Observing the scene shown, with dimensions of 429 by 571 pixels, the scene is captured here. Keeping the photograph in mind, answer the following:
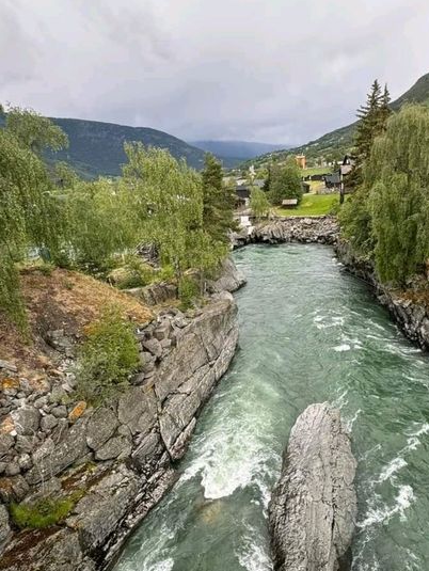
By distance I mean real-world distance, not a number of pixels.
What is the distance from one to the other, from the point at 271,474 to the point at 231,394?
5.89m

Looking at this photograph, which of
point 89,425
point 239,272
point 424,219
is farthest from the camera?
point 239,272

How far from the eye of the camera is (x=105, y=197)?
25700 millimetres

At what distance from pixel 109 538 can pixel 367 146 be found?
49.9 metres

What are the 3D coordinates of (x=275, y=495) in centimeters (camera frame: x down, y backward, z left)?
(716, -1154, -208)

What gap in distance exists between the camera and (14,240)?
518 inches

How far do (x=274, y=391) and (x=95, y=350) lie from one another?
9.36 metres

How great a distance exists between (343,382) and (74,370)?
43.1ft

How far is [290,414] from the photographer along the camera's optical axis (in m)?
16.4

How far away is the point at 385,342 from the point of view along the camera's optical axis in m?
23.2

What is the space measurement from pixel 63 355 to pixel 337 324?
18.6 m

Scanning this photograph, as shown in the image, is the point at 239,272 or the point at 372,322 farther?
the point at 239,272

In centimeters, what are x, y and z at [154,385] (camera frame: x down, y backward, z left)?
(411, -1470, 241)

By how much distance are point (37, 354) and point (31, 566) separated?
707 centimetres

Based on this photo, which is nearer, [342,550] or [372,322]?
[342,550]

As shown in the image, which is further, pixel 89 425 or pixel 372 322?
pixel 372 322

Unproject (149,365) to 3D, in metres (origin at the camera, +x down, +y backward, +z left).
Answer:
(3.41, -15.34, 2.66)

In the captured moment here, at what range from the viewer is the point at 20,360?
13076 millimetres

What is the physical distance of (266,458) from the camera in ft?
45.0

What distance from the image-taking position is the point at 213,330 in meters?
20.5

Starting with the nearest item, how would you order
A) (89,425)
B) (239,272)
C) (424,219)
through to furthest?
(89,425), (424,219), (239,272)

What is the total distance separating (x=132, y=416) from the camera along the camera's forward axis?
1326cm

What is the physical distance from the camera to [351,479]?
12.0 metres
